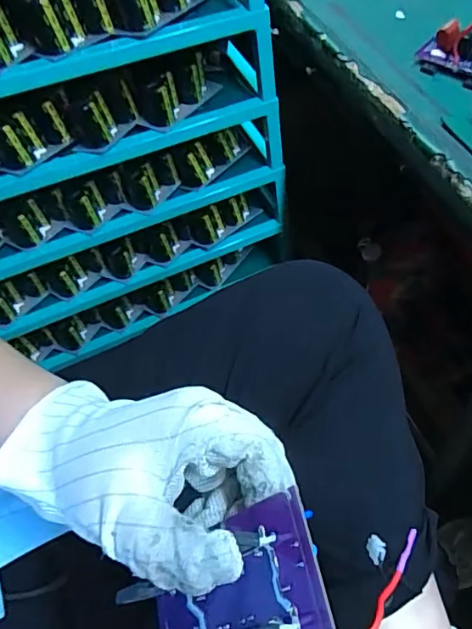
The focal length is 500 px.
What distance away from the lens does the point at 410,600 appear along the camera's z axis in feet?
1.218

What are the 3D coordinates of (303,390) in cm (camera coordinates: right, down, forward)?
(6.1, 6.3, 40.4)

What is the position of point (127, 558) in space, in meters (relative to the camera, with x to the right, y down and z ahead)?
(-0.036, 0.090, 0.193)

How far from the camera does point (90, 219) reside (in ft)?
2.659

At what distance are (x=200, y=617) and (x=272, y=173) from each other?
725mm

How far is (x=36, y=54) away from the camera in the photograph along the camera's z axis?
2.067ft

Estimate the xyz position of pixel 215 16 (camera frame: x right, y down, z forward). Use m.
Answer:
(-0.013, -0.363, 0.642)

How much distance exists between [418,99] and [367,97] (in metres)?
0.061

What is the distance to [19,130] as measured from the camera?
27.44 inches

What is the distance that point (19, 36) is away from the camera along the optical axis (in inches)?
24.77

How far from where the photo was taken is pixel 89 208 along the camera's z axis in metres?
0.792

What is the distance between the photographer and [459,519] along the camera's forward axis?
871 mm

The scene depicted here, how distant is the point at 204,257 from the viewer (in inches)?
36.36

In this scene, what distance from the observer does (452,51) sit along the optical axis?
533 millimetres
